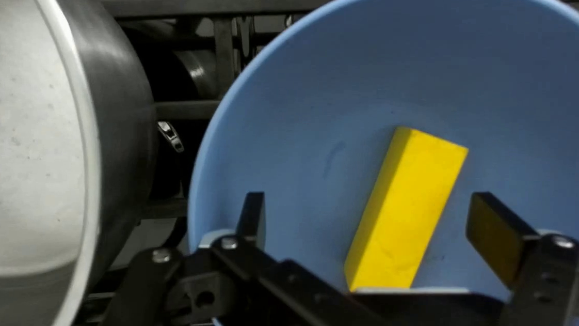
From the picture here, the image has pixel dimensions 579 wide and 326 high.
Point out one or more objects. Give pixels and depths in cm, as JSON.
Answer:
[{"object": "blue bowl", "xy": [315, 108], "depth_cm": 17.3}, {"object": "silver pot", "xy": [124, 108], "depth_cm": 12.4}, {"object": "yellow block", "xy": [410, 207], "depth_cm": 17.2}]

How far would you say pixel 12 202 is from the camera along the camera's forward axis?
0.195 meters

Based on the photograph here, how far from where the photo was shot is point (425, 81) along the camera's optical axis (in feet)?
0.554

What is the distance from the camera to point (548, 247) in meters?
0.111

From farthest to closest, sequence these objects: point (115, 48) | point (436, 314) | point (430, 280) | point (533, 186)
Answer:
point (430, 280) > point (533, 186) > point (115, 48) > point (436, 314)

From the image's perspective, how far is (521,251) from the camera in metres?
0.123

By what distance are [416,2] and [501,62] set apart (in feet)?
0.162

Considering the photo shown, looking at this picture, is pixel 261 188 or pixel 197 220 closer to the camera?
pixel 197 220

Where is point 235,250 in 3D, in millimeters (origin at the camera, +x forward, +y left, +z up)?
(112, 16, -26)

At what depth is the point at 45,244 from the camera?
0.199m

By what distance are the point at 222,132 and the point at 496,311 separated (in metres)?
0.101

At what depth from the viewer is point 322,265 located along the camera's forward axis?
0.643ft

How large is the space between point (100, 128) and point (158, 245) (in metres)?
0.128

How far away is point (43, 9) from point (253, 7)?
0.350 ft

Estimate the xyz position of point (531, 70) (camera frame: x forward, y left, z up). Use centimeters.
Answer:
(14.3, -9.3, 3.5)

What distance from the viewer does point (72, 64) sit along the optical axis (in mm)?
94

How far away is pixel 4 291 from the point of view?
196 mm

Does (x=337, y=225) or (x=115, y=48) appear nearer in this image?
(x=115, y=48)
